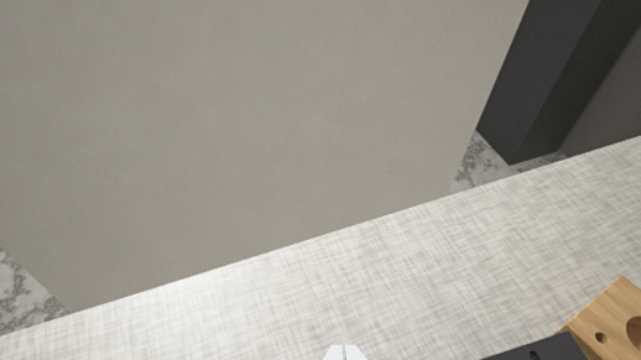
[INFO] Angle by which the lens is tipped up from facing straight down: 43°
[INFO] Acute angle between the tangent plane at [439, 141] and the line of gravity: 0°
